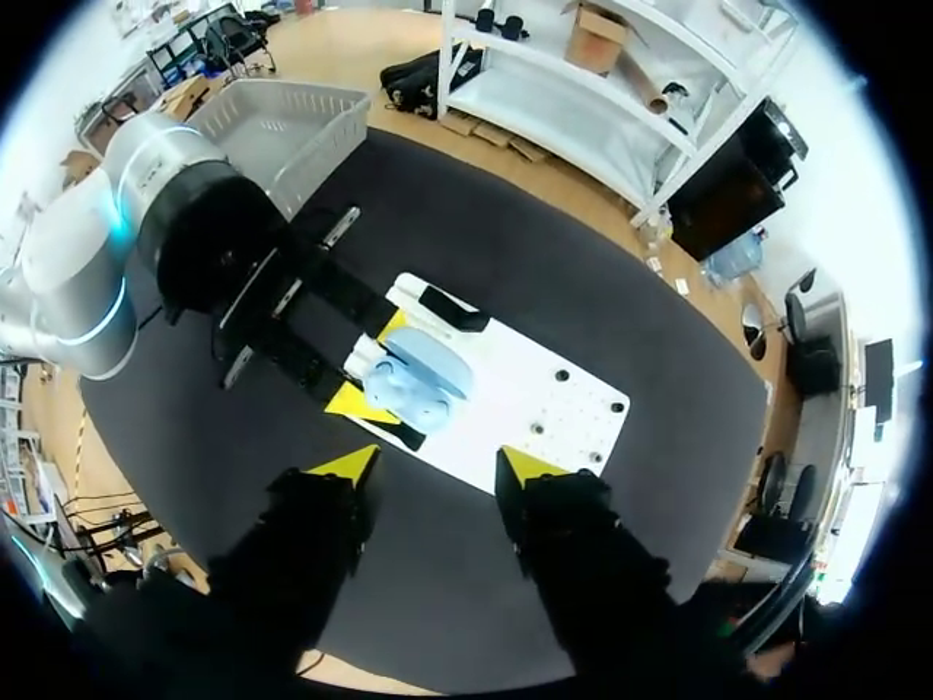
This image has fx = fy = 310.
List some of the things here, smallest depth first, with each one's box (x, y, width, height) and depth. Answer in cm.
- white plastic board: [344, 273, 286, 221], 30.1 cm
- gray plastic crate: [188, 79, 182, 141], 36.8 cm
- white metal shelf: [449, 70, 213, 137], 116.5 cm
- cardboard box: [472, 122, 41, 27], 125.1 cm
- cardboard box: [440, 109, 40, 27], 126.1 cm

